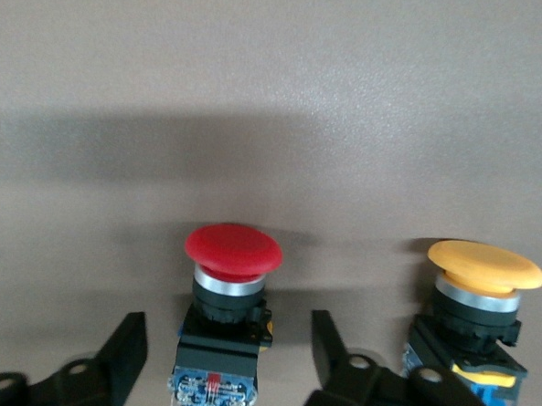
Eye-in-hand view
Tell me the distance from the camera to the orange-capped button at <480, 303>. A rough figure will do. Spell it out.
Thirteen centimetres
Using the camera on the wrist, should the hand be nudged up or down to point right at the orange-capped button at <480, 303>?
Up
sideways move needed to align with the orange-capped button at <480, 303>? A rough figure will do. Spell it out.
Ten centimetres to the right
